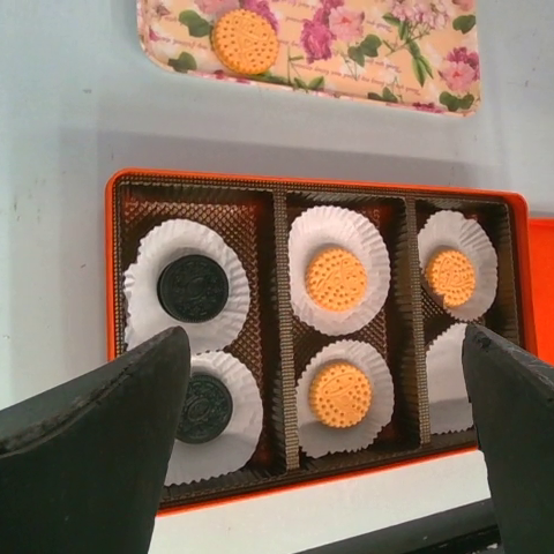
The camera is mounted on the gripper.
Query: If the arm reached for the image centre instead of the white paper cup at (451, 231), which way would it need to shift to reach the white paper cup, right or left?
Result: right
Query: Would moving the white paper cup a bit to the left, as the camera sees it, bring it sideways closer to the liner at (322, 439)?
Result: yes
